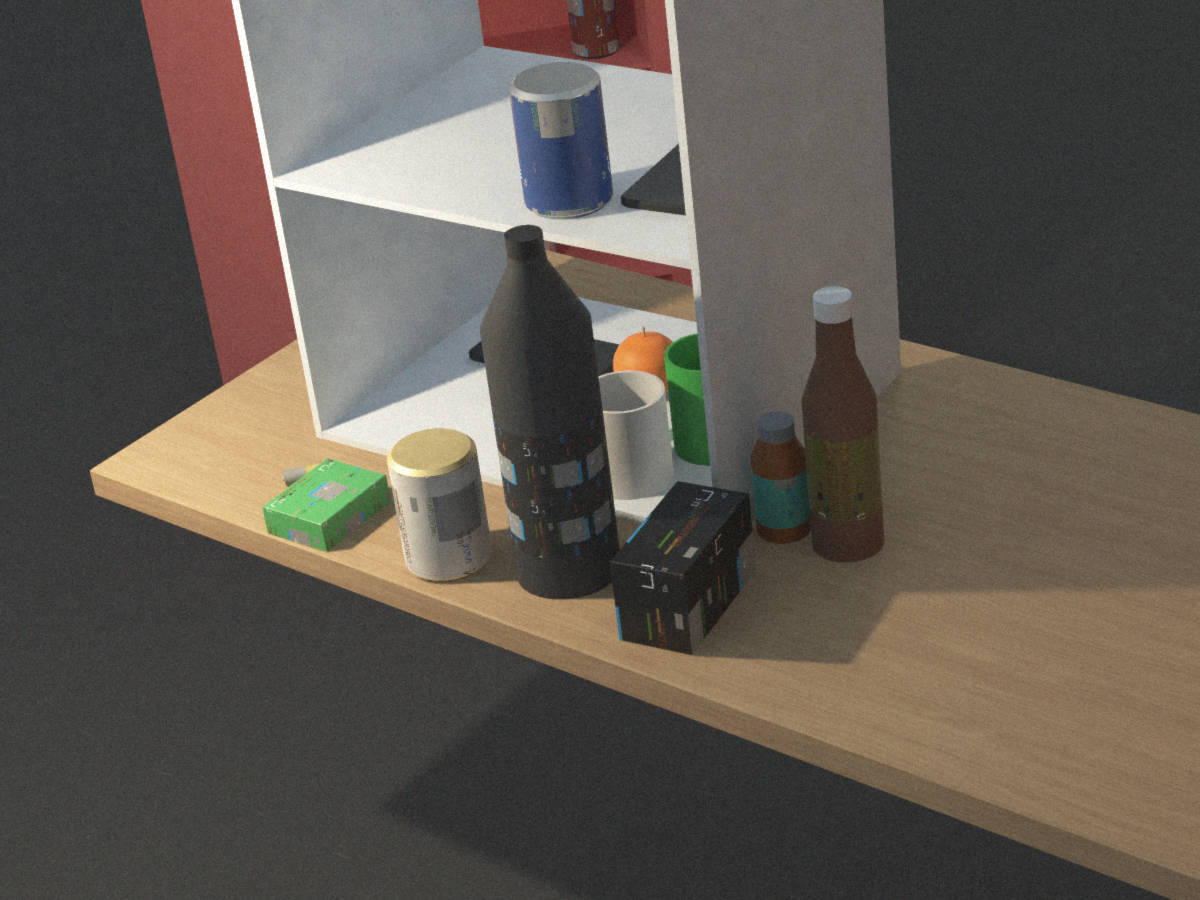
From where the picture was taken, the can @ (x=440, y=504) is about 2.0 m away.
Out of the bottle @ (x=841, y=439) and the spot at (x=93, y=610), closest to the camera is the bottle @ (x=841, y=439).
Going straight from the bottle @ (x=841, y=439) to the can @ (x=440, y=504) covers 0.3 m.
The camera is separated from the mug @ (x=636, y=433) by 2.1 m.
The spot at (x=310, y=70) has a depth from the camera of 2.1 m.
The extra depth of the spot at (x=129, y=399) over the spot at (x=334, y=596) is 0.5 m.
